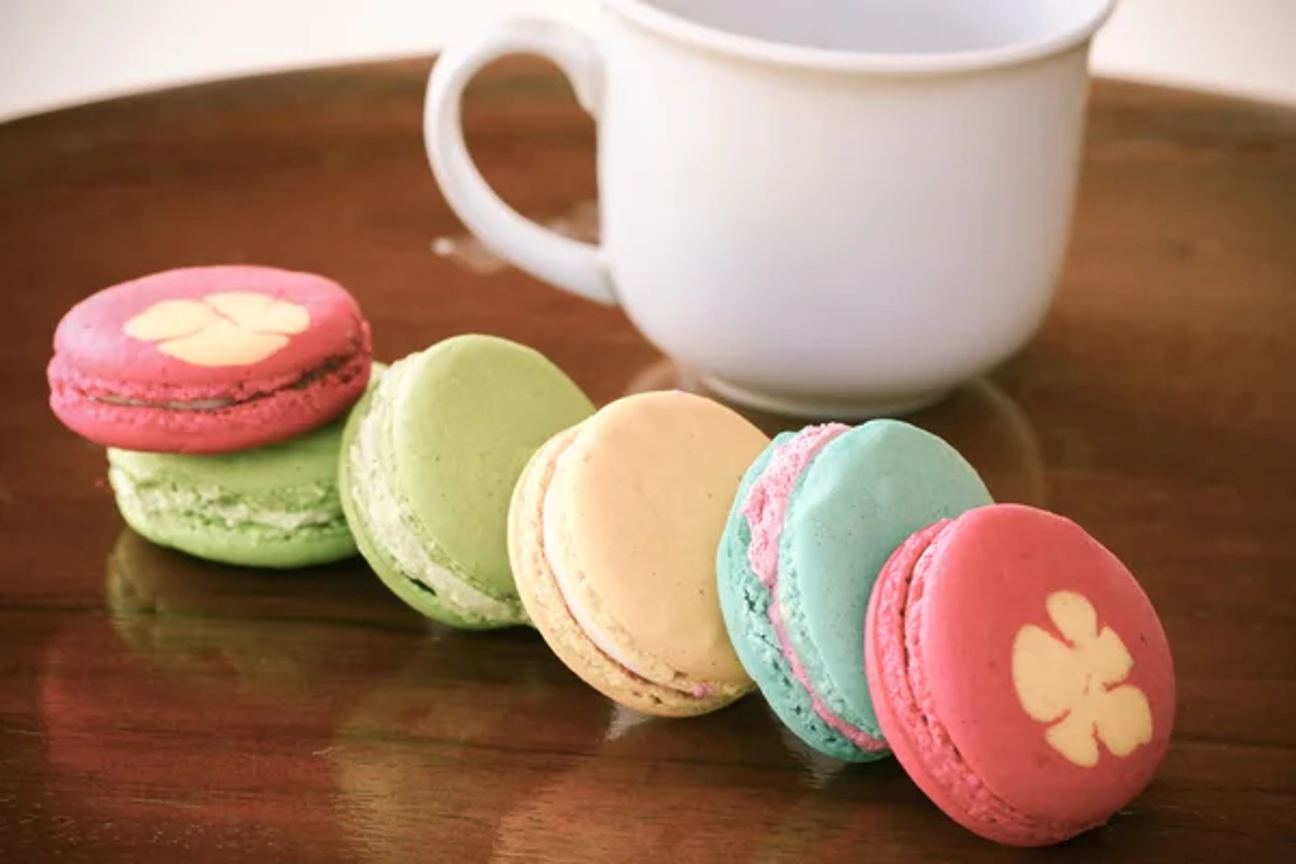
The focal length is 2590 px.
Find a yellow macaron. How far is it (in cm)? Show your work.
Position in the image: (638, 547)
Edges: (633, 396), (638, 707)
Apparent size = sqrt((638 - 633)^2 + (707 - 396)^2) = 311 px
Real size: about 4.3 cm
Depth = focal length * real size / apparent size = 2590 * 4.3 / 311 = 35.8 cm
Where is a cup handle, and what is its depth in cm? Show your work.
Position in the image: (471, 182)
Edges: (491, 27), (536, 277)
Apparent size = sqrt((536 - 491)^2 + (277 - 27)^2) = 254 px
Real size: about 4.3 cm
Depth = focal length * real size / apparent size = 2590 * 4.3 / 254 = 43.8 cm
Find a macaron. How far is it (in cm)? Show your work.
Position in the image: (1018, 672)
Edges: (945, 521), (1091, 824)
Apparent size = sqrt((1091 - 945)^2 + (824 - 521)^2) = 336 px
Real size: about 4.3 cm
Depth = focal length * real size / apparent size = 2590 * 4.3 / 336 = 33.1 cm
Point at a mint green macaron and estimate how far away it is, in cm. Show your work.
Position in the image: (452, 471)
Edges: (417, 610), (484, 335)
Apparent size = sqrt((484 - 417)^2 + (610 - 335)^2) = 283 px
Real size: about 4.1 cm
Depth = focal length * real size / apparent size = 2590 * 4.1 / 283 = 37.5 cm
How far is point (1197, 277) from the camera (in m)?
0.48
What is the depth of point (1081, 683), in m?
0.34
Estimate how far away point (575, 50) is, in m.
0.42
